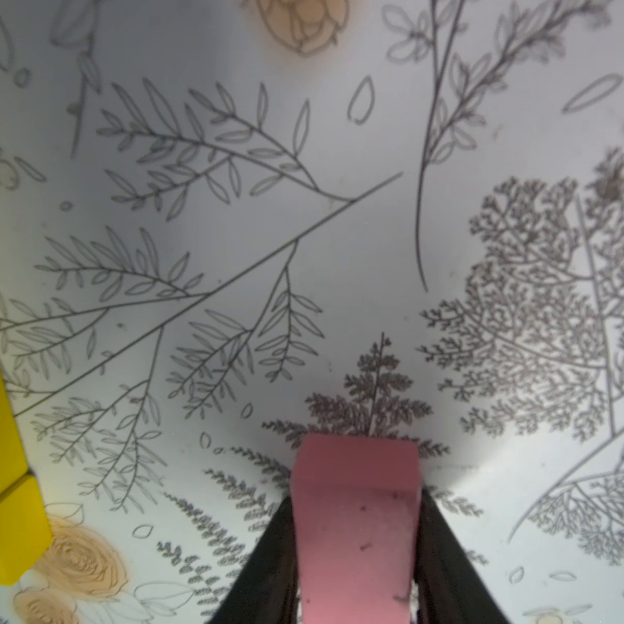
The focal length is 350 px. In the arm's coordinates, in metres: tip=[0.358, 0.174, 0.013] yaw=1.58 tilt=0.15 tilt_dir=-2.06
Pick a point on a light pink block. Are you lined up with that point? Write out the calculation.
Light pink block: pixel (356, 477)
Spot straight below the gripper: (355, 514)
Gap right in the picture ~ 0.001 m
Gap up in the picture ~ 0.021 m
Picture right, in the arm's axes = (cos(yaw), sin(yaw)) = (cos(1.58), sin(1.58)) = (-0.009, 1.000)
Picture up, in the arm's axes = (-sin(yaw), cos(yaw)) = (-1.000, -0.009)
Move = gap right * picture right + gap up * picture up = 0.001 * (-0.009, 1.000) + 0.021 * (-1.000, -0.009) = (-0.021, 0.001) m
Target = tip + move = (0.358, 0.174) + (-0.021, 0.001) = (0.337, 0.175) m
Length of the move = sqrt((-0.021)**2 + 0.001**2) = 0.021 m
Lined up (within 0.02 m)? 0.021 >= 0.02, so no
